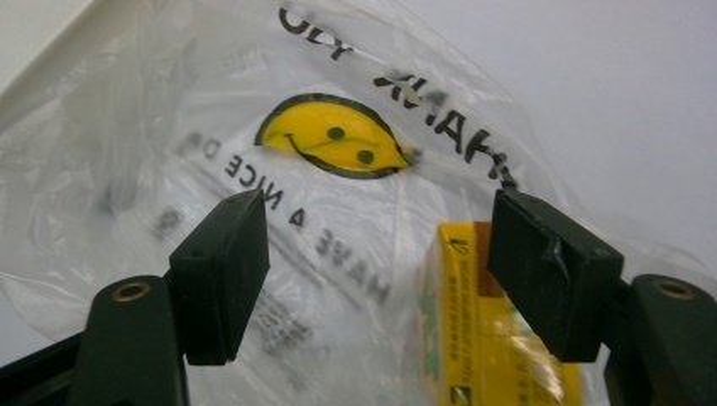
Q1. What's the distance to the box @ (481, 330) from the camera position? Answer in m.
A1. It's roughly 0.110 m from the lens.

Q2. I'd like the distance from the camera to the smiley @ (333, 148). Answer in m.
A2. Roughly 0.250 m.

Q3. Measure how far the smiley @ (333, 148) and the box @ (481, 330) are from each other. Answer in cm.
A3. ~16.8 cm

